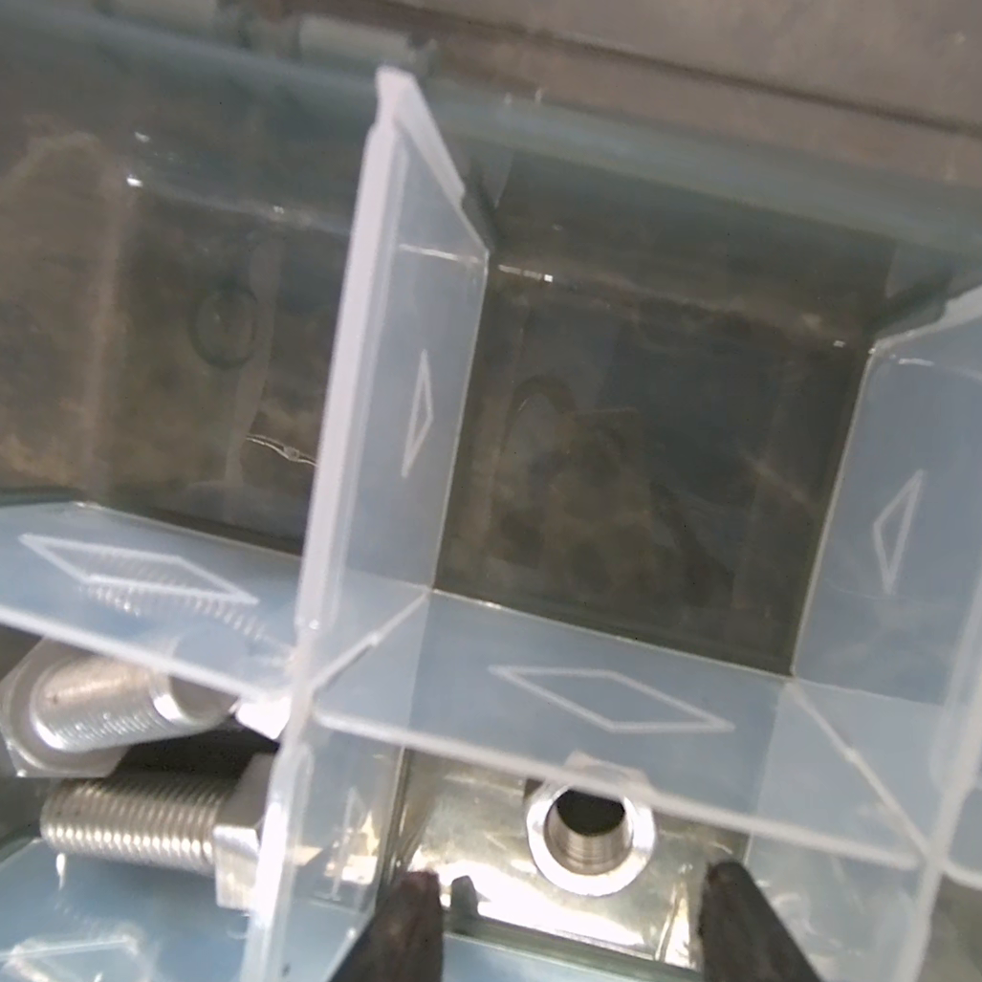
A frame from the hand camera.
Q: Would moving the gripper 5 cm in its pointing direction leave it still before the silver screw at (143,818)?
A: Nope.
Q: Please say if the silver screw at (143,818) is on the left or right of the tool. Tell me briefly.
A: Compared with the jaws, the silver screw at (143,818) is off to the left.
